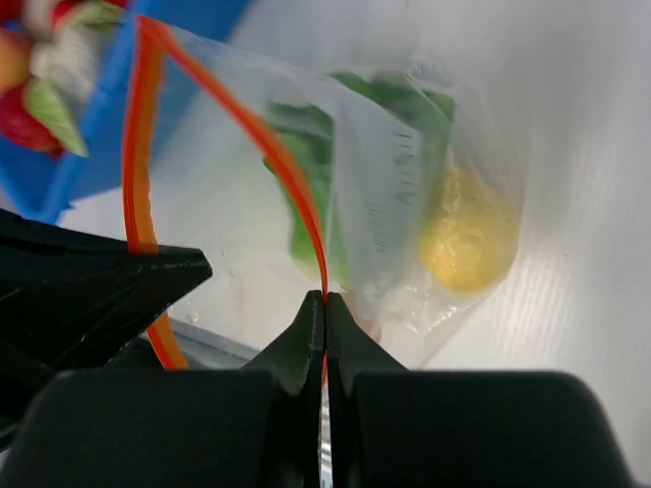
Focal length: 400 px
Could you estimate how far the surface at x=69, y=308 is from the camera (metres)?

0.162 m.

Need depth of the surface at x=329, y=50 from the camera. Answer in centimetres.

33.9 cm.

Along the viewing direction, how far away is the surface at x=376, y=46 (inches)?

12.6 in.

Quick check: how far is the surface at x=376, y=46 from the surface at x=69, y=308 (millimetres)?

285 mm.

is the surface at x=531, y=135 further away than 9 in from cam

Yep.

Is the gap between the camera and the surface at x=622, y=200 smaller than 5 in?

Nope.

